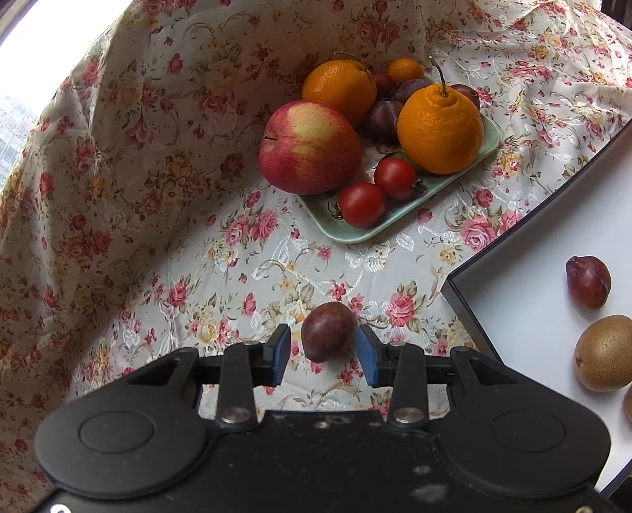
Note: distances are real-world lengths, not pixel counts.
Q: For the log: distance between the point at [537, 246] and the point at [302, 289]? Answer in a sentence.
A: The direct distance between the point at [537, 246] and the point at [302, 289] works out to 18.0 cm.
Q: Can you measure the point at [155, 197] to the point at [149, 322]? Answer in a sentence.
A: In the real scene, the point at [155, 197] and the point at [149, 322] are separated by 12.2 cm, point to point.
Q: What is the Euclidean distance between the point at [183, 298] and the point at [347, 283]? Answer in a sentence.
A: The segment joining the point at [183, 298] and the point at [347, 283] has a length of 15.1 cm.
Q: What's the depth to the point at [537, 246]? Answer in a sentence.
A: The point at [537, 246] appears at a camera distance of 17.5 cm.
Q: Which of the two, the point at [302, 289] or the point at [469, 480], is further from the camera? Answer in a sentence.
A: Comparing the point at [469, 480] and the point at [302, 289], the more distant object is the point at [302, 289].
Q: Depth estimate for the point at [155, 197], please. Answer in a sentence.
A: Judging by eye, the point at [155, 197] is 24.0 cm from the camera.
Q: How far does the camera sit from the point at [183, 298]? Answer in a sentence.
A: The estimated depth of the point at [183, 298] from the camera is 24.6 cm.
